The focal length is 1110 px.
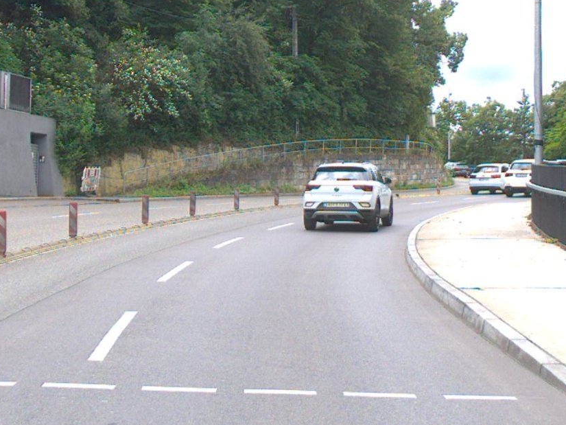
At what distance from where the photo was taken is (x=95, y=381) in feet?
26.0

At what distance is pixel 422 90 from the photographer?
72.9 m

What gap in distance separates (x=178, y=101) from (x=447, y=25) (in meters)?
33.1

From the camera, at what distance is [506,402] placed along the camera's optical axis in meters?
7.50

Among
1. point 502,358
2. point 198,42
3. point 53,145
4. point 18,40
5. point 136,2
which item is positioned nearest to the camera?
point 502,358

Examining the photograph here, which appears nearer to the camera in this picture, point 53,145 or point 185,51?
point 53,145

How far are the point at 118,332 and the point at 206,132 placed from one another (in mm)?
41175

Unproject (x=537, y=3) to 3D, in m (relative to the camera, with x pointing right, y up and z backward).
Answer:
(6.13, 4.78, -26.54)

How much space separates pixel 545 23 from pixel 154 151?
80.9ft

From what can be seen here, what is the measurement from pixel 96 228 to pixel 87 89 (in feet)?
63.7

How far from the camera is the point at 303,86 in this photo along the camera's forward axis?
58531 millimetres

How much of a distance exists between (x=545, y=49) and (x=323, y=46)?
34012 millimetres

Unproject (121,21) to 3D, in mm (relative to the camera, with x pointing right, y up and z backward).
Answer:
(-7747, 8730, -52747)

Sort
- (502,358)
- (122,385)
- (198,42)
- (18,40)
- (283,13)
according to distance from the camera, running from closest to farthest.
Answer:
(122,385) → (502,358) → (18,40) → (198,42) → (283,13)

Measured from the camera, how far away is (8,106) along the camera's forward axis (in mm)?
39173

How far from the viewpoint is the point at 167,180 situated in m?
46.2

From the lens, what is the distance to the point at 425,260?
16.8m

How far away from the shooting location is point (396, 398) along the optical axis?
25.1 ft

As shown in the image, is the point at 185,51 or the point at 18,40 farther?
the point at 185,51

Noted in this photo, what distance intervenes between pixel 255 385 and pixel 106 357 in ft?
5.18

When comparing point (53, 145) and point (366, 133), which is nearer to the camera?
point (53, 145)

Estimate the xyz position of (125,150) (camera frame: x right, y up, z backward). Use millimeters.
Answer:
(-6572, 2456, -46025)

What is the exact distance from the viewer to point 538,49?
1044 inches
